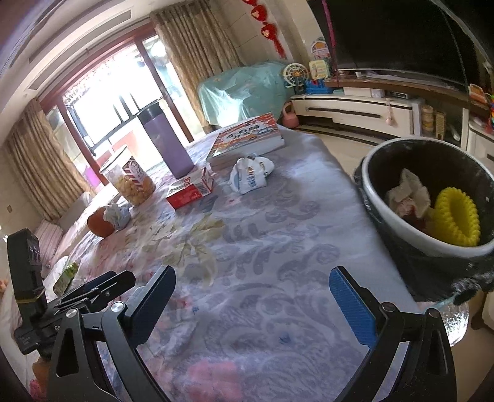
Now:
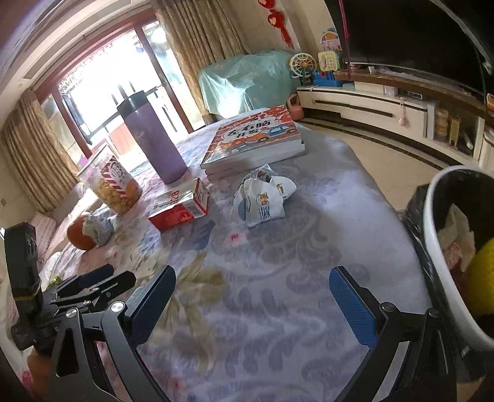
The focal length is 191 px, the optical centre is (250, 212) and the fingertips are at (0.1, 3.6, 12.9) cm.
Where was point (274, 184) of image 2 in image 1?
[257, 161]
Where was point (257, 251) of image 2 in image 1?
[246, 205]
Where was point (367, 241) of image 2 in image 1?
[320, 189]
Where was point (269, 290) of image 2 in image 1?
[253, 224]
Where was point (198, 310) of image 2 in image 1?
[205, 246]
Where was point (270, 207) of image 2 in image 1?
[255, 177]
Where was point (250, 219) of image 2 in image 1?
[242, 187]
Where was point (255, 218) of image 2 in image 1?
[245, 186]
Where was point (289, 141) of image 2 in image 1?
[272, 138]
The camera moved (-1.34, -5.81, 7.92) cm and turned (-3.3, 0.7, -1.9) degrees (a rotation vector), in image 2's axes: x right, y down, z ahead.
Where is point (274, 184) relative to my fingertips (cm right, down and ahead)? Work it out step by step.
Match in image 1: (257, 161)
Lens distortion: small
Without the rotation = (257, 161) rotated by (3.3, -0.7, 1.9) degrees = (257, 149)
Parallax in y = 149 − 184 = -35 px
Pixels from centre = 149 − 212 = -63 px
Depth = (focal length × move down − pixels from centre × move ahead) ÷ parallax = (191 × (-5.81) − (-63) × 7.92) ÷ (-35) = (-1109.71 − (-498.96)) ÷ (-35) = -610.75 ÷ (-35) = 17.4 cm
Right of the camera = (x − centre x) × depth ÷ focal length = (274 − 250) × 17.4 ÷ 191 = 2.2 cm
Down from the camera = (y − centre y) × depth ÷ focal length = (184 − 212) × 17.4 ÷ 191 = -2.6 cm
Offset = (right, down, depth) − fingertips = (2.2, -2.6, 17.4) − (0.1, 3.6, 12.9) = (2.1, -6.2, 4.5) cm
Between the fingers? no
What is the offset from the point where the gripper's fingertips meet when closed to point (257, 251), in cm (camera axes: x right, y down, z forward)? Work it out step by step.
Match in image 1: (246, 205)
Lens distortion: small
Without the rotation = (246, 205) rotated by (3.3, -0.7, 1.9) degrees = (244, 194)
Parallax in y = 194 − 251 = -57 px
Pixels from centre = 194 − 212 = -18 px
Depth = (focal length × move down − pixels from centre × move ahead) ÷ parallax = (191 × (-5.81) − (-18) × 7.92) ÷ (-57) = (-1109.71 − (-142.56)) ÷ (-57) = -967.15 ÷ (-57) = 17.0 cm
Right of the camera = (x − centre x) × depth ÷ focal length = (257 − 250) × 17.0 ÷ 191 = 0.6 cm
Down from the camera = (y − centre y) × depth ÷ focal length = (251 − 212) × 17.0 ÷ 191 = 3.5 cm
Offset = (right, down, depth) − fingertips = (0.6, 3.5, 17.0) − (0.1, 3.6, 12.9) = (0.5, -0.1, 4.1) cm
Between the fingers? no
